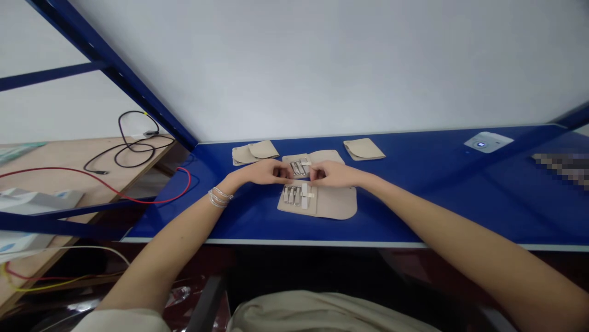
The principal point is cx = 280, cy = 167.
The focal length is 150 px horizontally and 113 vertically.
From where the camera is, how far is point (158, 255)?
0.217 metres

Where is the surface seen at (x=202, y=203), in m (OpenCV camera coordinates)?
(-0.144, 0.088, 0.269)

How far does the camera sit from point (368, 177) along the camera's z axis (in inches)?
10.22

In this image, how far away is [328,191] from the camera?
32.1 cm

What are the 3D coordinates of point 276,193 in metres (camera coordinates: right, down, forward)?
(-0.008, 0.080, 0.338)

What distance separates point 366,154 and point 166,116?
57.1cm

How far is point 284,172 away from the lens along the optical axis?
0.359 metres

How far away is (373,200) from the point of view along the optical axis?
0.299 m

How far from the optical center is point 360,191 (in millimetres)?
313

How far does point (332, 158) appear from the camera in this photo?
0.397 metres

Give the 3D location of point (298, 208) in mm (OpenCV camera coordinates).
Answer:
(38, 112, 298)

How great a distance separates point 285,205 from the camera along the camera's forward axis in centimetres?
30.8

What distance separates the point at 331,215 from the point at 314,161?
7.18 inches

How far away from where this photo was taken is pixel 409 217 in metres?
0.232

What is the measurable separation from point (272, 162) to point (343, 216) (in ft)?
0.663

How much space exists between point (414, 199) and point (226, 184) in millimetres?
322
